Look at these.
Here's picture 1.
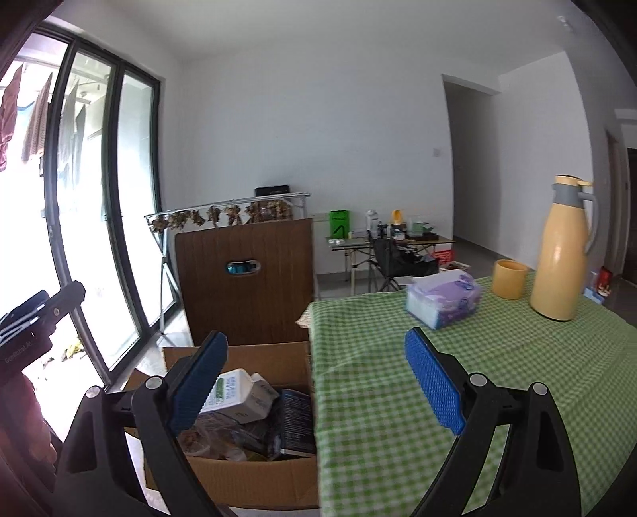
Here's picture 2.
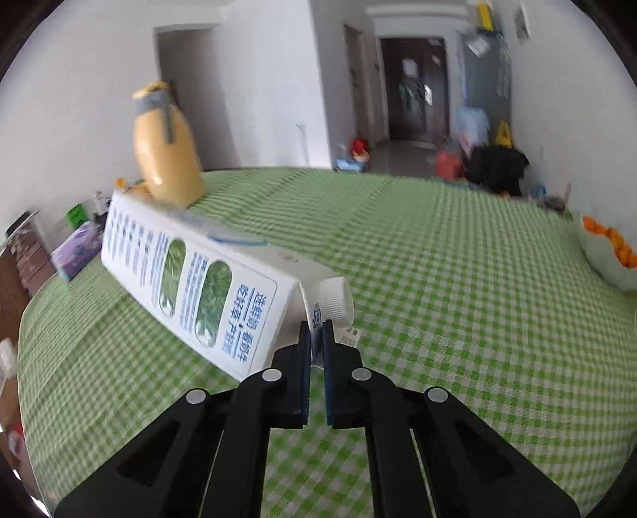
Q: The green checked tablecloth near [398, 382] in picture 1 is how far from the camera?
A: The estimated depth of the green checked tablecloth near [398, 382] in picture 1 from the camera is 294mm.
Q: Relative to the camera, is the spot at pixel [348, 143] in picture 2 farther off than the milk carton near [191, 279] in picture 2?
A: Yes
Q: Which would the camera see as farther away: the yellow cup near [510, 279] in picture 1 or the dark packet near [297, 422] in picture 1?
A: Of the yellow cup near [510, 279] in picture 1 and the dark packet near [297, 422] in picture 1, the camera is farther from the yellow cup.
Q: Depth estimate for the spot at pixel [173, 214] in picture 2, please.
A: Looking through the camera, the spot at pixel [173, 214] in picture 2 is about 151mm away.
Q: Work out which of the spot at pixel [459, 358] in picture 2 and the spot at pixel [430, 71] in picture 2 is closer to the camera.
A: Depth-wise, of the spot at pixel [459, 358] in picture 2 and the spot at pixel [430, 71] in picture 2, the nearer is the spot at pixel [459, 358] in picture 2.
